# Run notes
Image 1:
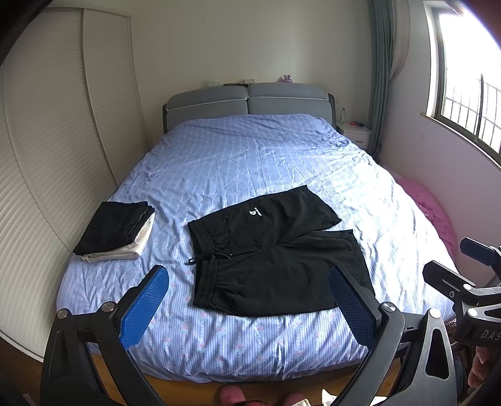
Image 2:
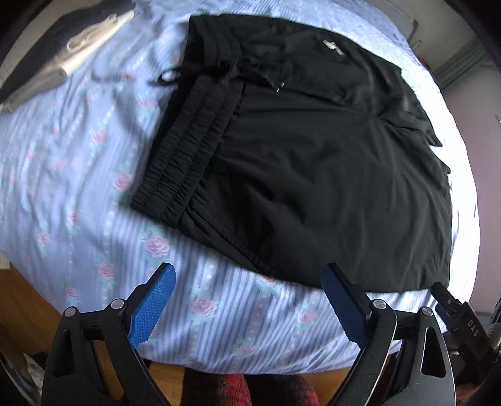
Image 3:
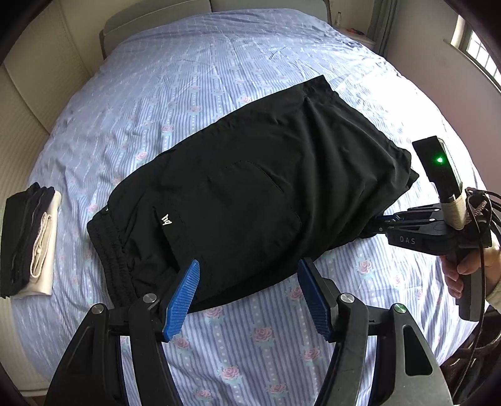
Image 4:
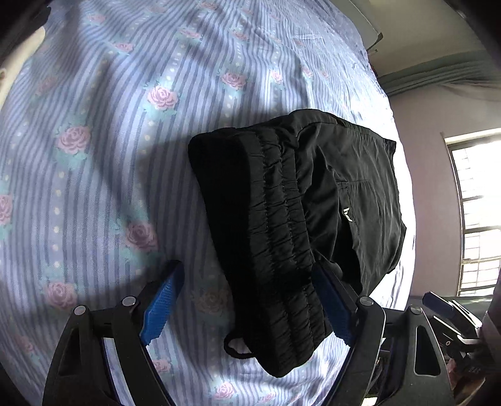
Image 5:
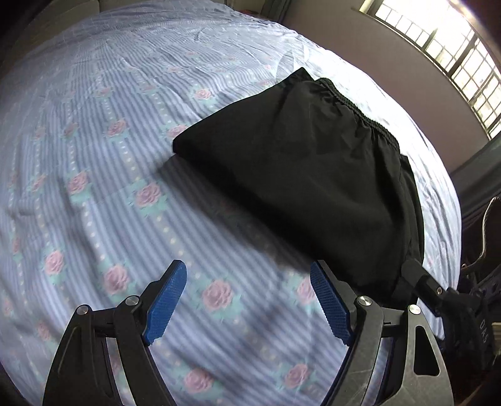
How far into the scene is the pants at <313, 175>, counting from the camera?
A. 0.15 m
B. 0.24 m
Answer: A
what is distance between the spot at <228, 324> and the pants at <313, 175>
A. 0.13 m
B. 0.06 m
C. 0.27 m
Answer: A
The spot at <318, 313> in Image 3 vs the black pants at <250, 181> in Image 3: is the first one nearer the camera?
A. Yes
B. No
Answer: A
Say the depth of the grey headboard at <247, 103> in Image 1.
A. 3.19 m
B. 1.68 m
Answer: B
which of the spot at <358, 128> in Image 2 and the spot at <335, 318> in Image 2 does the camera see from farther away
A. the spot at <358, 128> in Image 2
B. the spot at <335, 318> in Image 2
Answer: A
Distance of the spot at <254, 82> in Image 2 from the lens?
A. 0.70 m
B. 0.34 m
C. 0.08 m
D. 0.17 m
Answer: D
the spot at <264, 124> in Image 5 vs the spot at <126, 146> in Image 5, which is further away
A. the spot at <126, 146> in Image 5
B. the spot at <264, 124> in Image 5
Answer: B
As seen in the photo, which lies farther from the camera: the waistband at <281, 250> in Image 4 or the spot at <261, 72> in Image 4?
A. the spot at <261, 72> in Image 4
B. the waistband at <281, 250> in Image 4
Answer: A
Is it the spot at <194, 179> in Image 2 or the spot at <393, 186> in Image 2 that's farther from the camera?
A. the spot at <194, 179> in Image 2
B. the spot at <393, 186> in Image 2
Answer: B
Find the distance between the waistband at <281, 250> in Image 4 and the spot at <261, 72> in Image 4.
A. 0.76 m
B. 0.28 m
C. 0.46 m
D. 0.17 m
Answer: D
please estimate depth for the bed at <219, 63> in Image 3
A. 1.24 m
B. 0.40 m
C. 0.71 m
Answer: B
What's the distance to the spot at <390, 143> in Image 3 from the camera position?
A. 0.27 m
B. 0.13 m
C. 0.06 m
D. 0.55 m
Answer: A
